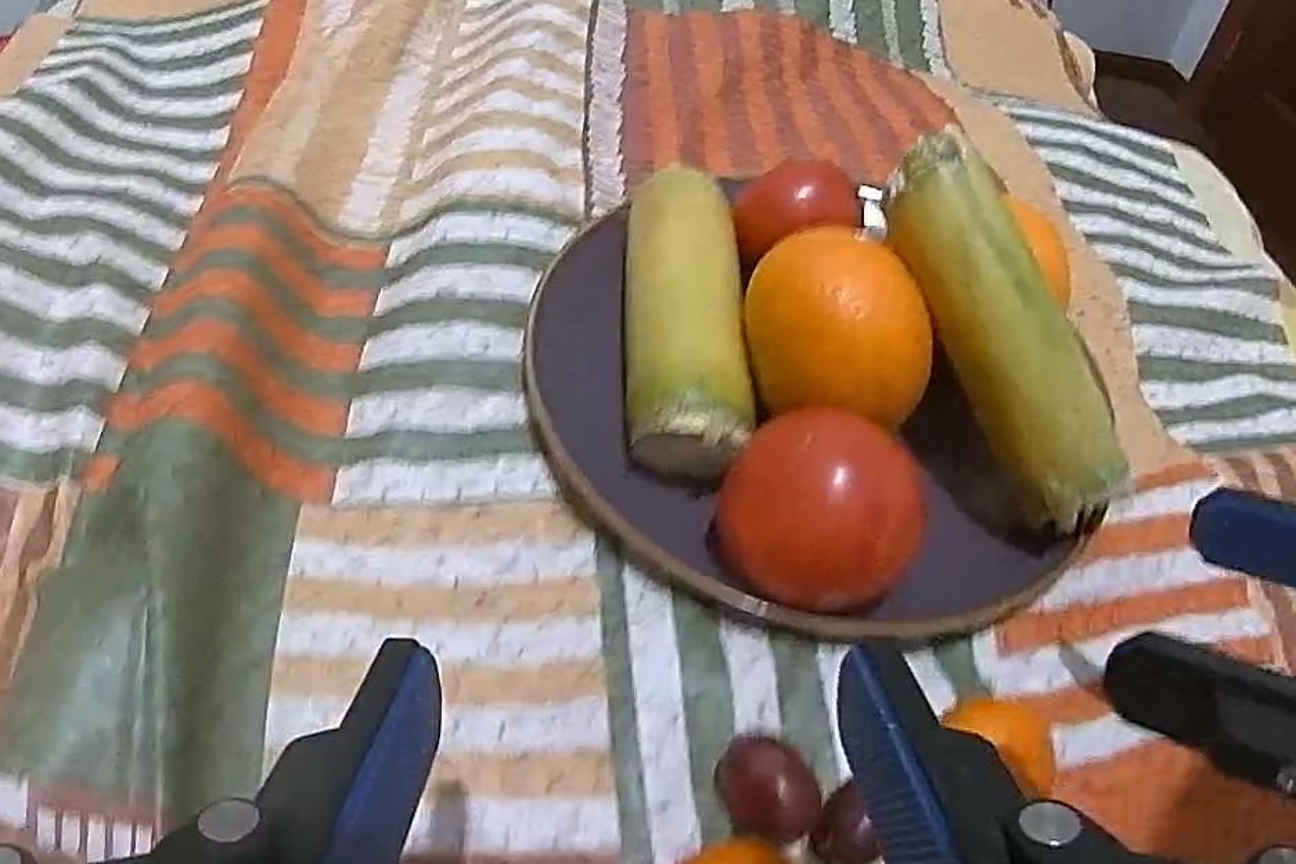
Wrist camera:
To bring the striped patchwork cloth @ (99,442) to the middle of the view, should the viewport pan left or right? Left
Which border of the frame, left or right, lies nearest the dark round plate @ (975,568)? Right
